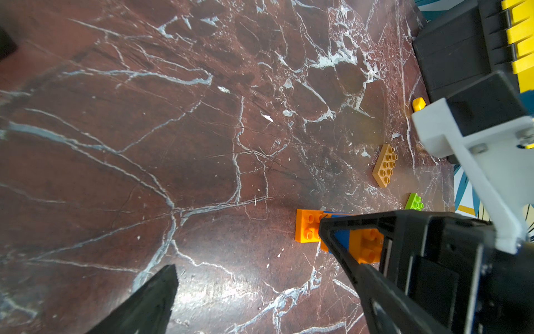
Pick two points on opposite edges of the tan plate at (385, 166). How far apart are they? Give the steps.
Actual size: about 6.6 cm
Edge pixels: (378, 184), (391, 146)
Apparent size = sqrt((391 - 378)^2 + (184 - 146)^2) = 40 px
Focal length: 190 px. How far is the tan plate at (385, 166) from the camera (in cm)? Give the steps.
Depth = focal length * actual size / apparent size = 190 * 6.6 / 40 = 31.4 cm
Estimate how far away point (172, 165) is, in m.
0.141
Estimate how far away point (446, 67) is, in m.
0.401
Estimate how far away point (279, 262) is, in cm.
18.9
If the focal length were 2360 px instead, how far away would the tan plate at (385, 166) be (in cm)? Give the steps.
Depth = focal length * actual size / apparent size = 2360 * 6.6 / 40 = 389.4 cm
